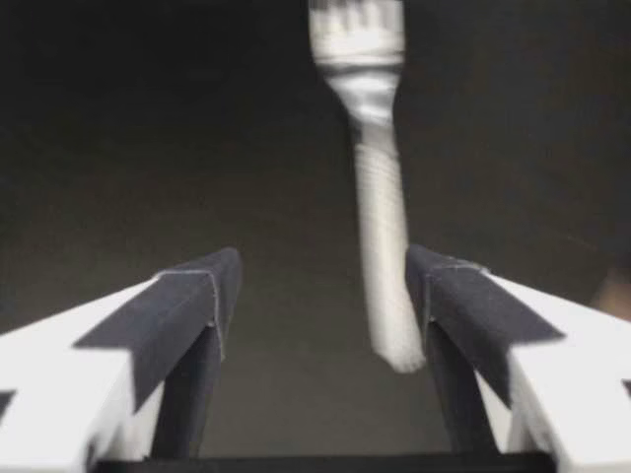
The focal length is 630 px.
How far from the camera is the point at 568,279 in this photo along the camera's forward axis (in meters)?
0.296

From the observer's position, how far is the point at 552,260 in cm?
29.0

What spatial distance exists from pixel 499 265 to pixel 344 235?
7.2 centimetres

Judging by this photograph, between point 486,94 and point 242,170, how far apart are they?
103mm

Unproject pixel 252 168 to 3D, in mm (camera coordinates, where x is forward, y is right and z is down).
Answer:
(258, -34, -26)

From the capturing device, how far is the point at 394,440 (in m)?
0.336

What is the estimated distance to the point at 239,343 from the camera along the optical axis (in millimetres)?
291

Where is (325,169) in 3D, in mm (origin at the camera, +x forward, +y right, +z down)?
(265, -4, -27)

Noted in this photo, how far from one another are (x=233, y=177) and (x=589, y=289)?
0.176 m

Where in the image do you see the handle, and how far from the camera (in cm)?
(380, 218), 26.2 cm

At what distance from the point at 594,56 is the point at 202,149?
16.2 cm

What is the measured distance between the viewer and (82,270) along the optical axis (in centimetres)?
26.6

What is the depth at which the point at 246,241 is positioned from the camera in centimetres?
27.1

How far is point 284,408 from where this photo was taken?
312 mm

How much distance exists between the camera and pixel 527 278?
29.1cm
